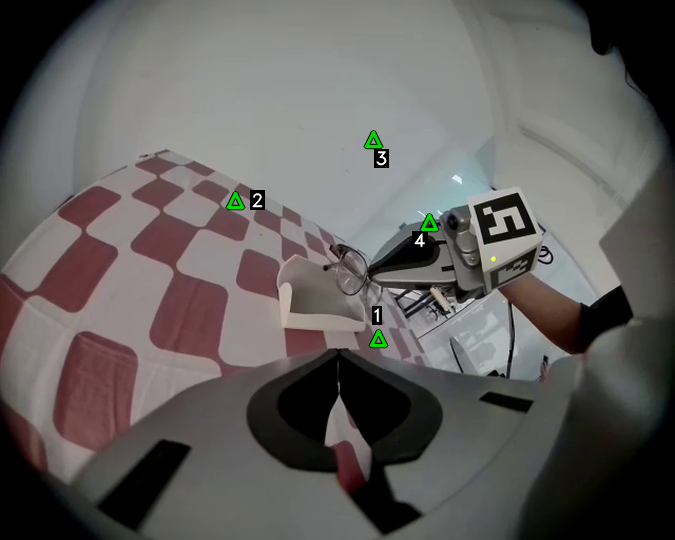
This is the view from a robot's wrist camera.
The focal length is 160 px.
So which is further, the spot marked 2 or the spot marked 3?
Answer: The spot marked 3.
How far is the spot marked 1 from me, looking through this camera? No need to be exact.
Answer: ~322 mm.
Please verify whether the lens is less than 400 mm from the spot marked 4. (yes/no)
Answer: Yes.
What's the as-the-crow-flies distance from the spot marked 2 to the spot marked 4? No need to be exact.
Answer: ~371 mm.
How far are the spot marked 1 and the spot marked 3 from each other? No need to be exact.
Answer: ~1128 mm.
